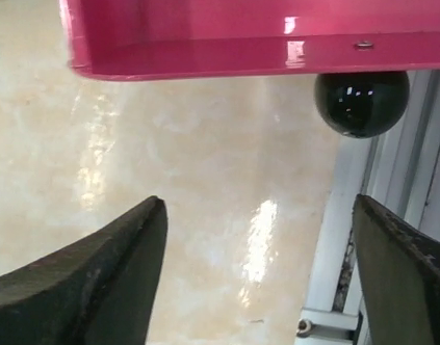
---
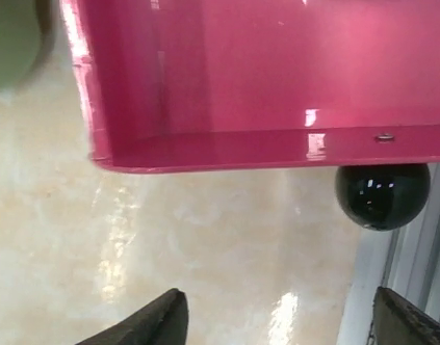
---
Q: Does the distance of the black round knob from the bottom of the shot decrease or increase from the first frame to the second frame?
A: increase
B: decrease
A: B: decrease
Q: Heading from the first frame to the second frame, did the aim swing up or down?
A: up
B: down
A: A: up
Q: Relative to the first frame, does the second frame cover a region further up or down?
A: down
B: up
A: B: up
